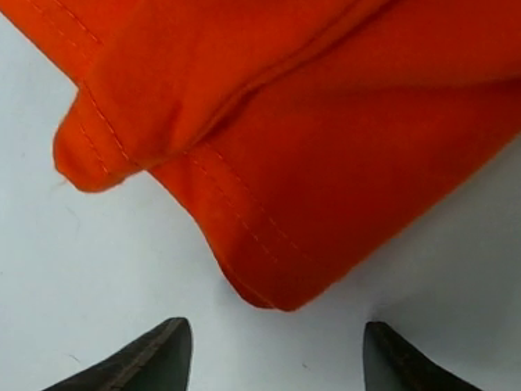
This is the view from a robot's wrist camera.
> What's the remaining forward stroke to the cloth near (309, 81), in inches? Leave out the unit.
0.5
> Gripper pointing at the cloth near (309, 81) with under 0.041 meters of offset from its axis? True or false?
false
